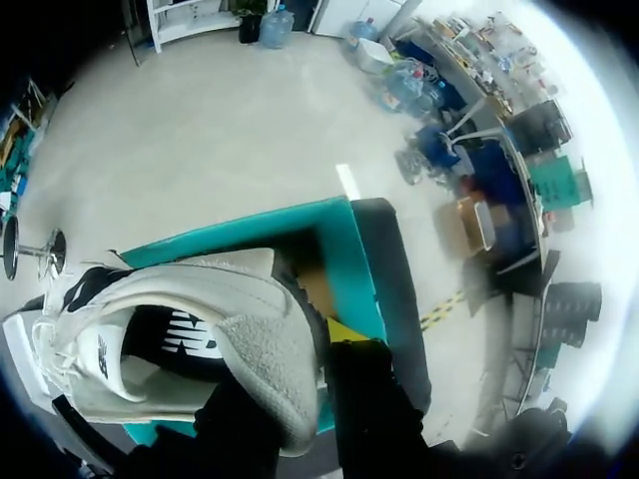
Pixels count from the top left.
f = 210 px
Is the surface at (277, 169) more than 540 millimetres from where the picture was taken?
yes
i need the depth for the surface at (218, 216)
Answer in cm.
104.1 centimetres from the camera.
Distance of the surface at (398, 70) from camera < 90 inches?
yes
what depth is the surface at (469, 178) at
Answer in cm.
About 160.3 centimetres from the camera.
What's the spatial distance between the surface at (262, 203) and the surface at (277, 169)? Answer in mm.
The distance is about 226 millimetres.
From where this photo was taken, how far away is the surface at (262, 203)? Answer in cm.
Estimated at 111.6 centimetres.
